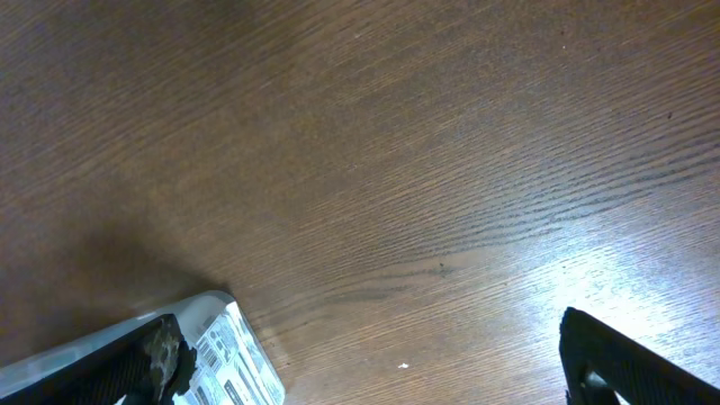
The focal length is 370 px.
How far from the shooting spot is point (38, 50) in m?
0.25

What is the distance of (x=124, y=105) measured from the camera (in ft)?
0.83

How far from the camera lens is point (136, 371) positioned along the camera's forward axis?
7.1cm

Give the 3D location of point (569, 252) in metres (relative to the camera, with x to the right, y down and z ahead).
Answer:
(0.145, 0.035, 0.247)

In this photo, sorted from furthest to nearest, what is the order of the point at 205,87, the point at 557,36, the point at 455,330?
the point at 455,330 > the point at 205,87 > the point at 557,36

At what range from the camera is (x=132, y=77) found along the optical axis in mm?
247

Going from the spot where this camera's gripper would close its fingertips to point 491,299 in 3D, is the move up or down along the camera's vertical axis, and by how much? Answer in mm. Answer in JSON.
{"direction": "down", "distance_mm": 36}

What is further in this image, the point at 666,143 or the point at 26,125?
the point at 26,125

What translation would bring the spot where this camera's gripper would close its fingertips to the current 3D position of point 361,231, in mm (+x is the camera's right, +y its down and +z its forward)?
(4, -14, 162)

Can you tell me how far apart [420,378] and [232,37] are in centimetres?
28.0

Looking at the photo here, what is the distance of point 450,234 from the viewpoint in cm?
25.2

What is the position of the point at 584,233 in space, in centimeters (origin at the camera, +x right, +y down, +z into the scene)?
(15.2, 2.2, 24.3)

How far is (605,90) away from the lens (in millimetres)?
221

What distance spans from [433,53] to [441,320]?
185 mm

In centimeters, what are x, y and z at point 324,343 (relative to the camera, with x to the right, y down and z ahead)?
(-2.5, 11.0, 28.3)

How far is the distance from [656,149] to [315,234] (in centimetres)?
22.7

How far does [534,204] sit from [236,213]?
0.676 ft

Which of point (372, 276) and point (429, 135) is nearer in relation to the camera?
point (429, 135)

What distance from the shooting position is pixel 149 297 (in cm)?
28.8

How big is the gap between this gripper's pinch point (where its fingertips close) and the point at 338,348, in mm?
204

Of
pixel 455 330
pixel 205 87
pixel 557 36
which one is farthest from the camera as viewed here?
pixel 455 330

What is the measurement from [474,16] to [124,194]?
26.9 centimetres

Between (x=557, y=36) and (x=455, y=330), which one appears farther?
(x=455, y=330)

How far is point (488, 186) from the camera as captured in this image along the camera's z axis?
24.1cm

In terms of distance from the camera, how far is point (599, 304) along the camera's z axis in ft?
0.83

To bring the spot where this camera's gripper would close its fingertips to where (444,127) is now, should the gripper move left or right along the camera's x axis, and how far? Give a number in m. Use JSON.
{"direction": "right", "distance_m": 0.057}

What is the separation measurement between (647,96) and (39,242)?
0.44m
